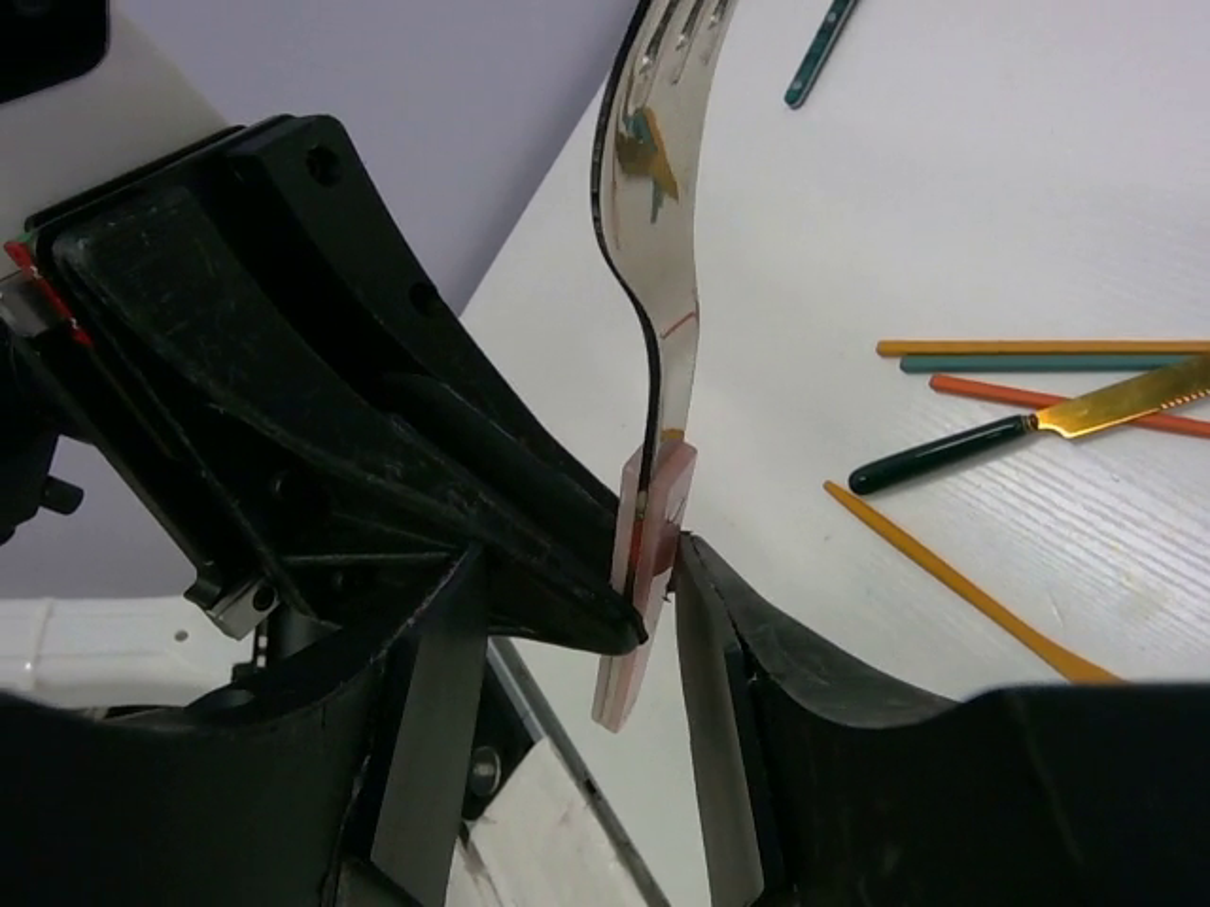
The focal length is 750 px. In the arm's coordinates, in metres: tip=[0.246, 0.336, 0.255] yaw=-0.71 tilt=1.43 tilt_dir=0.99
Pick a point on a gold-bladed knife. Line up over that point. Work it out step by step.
Gold-bladed knife: at (1182, 382)
Spot straight below the gripper: (582, 555)
Gap right in the image ≈ 0.106 m
Gap up in the image ≈ 0.104 m
Image right, in the arm's axes = (cos(yaw), sin(yaw)) = (cos(-0.71), sin(-0.71)) = (0.758, -0.652)
Image up, in the arm's axes = (-sin(yaw), cos(yaw)) = (0.652, 0.758)
Move = gap right · image right + gap up · image up = 0.106 · (0.758, -0.652) + 0.104 · (0.652, 0.758) = (0.148, 0.010) m
New position = tip + move = (0.246, 0.336) + (0.148, 0.010) = (0.394, 0.346) m
Length of the move = √(0.148² + 0.010²) = 0.148 m
Lined up already (within 0.02 m)? 0.148 ≥ 0.02, so no
